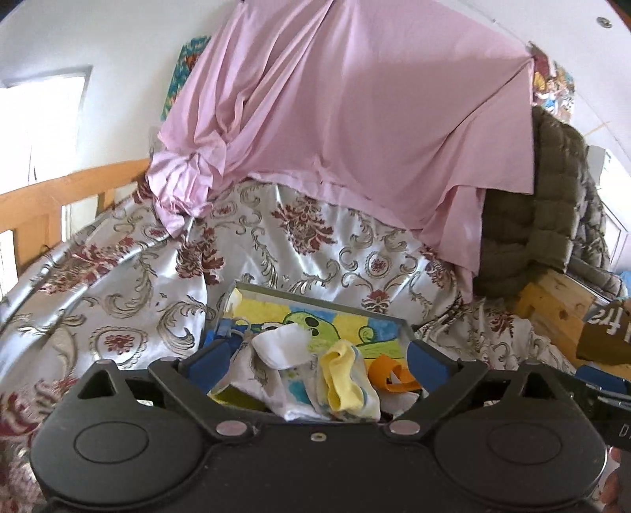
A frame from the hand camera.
Who's farther from the camera here, the spot at [340, 20] or the spot at [127, 425]?
The spot at [340, 20], I'd say.
Which has the larger depth value, the spot at [347, 380] or the spot at [217, 233]?
The more distant is the spot at [217, 233].
Estimate how far from the lens the spot at [274, 312] is.
The camera is 52.0 cm from the spot at [274, 312].
The spot at [292, 180] — depth?
The camera is 77.5 cm from the spot at [292, 180].
What depth would a depth sensor at the camera report for the spot at [264, 22]?
80.0 cm.
How far is the spot at [340, 20] located from the spot at [127, 425]?
That's roughly 122.0 cm.
Between the spot at [347, 380] and the spot at [264, 22], how far is it?
I'd say 118.9 cm.
